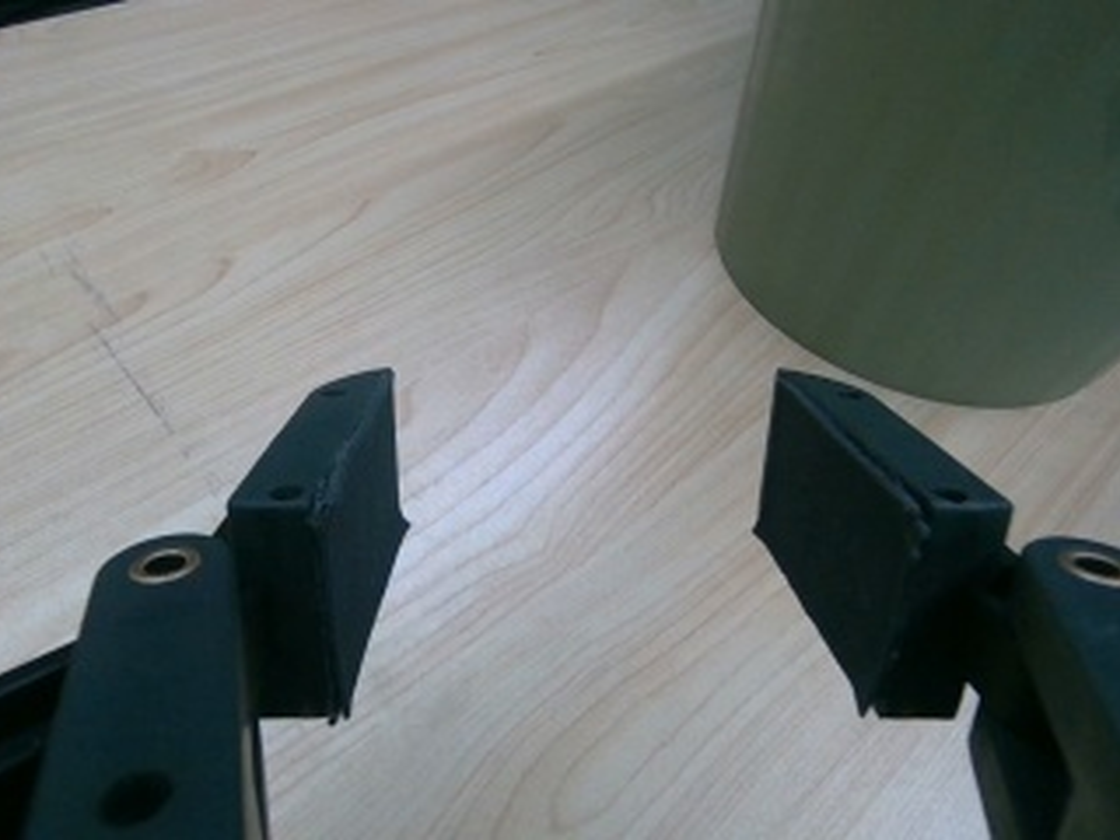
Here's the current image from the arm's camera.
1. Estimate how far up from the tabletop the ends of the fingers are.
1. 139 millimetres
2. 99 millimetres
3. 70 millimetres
2
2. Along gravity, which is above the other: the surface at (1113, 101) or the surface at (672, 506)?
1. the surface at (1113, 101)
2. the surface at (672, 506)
1
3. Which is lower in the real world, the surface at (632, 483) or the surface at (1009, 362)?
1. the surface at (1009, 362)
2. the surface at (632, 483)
2
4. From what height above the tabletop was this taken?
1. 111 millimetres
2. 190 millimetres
2
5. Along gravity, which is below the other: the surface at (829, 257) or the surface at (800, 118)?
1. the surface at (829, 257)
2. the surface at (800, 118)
1
